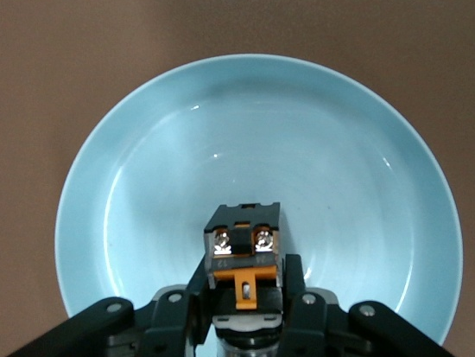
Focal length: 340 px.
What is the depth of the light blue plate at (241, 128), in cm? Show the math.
True span ≈ 17.4 cm
Opposite edges: (67, 177), (454, 206)
Span in the image = √((454 − 67)² + (206 − 177)²) = 388 px
Depth = focal length × true span / span in the image = 340 × 17.4 / 388 = 15.2 cm
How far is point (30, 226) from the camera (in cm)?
18.0
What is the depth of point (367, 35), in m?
0.157
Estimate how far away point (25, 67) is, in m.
0.171
